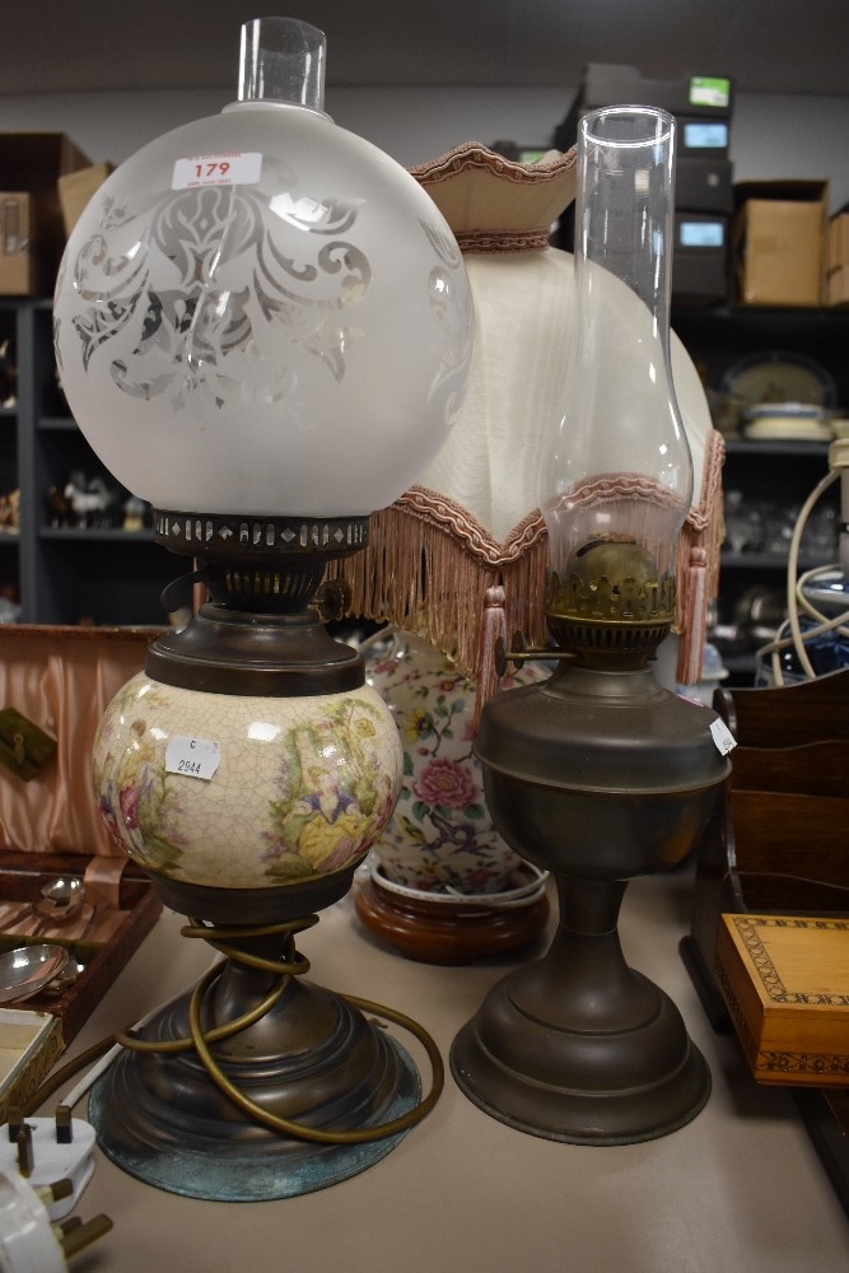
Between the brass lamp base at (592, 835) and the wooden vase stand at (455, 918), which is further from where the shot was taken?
wooden vase stand
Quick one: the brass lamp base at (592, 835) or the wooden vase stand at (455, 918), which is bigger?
brass lamp base
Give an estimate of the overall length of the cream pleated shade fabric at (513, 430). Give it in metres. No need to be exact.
0.37
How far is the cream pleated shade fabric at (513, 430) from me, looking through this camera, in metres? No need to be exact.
1.03
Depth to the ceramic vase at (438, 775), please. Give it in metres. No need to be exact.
1.11
